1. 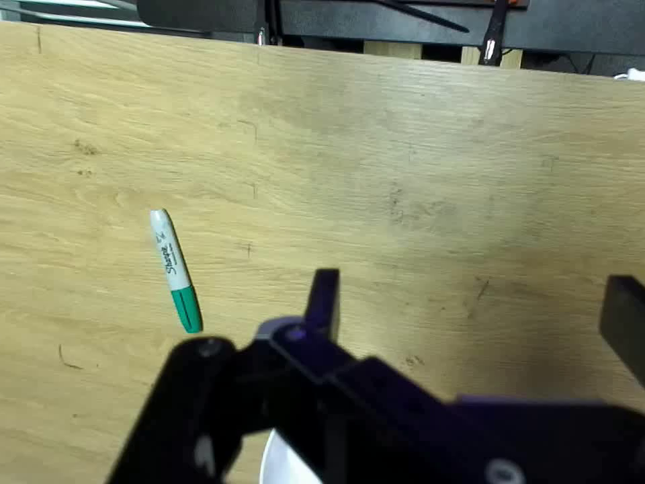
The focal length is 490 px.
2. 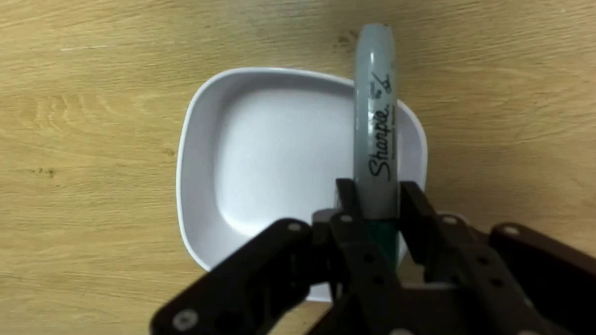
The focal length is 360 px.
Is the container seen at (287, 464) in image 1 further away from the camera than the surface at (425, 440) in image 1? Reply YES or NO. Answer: YES
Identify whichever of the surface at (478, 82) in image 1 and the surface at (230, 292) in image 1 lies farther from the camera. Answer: I think the surface at (230, 292) in image 1.
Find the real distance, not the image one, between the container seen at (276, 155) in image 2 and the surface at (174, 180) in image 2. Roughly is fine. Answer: Just about 0.10 m.
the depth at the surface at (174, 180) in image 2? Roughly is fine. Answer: About 0.35 m from the camera.
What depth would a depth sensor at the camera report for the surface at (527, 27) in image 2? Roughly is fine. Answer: It's about 0.27 m away.
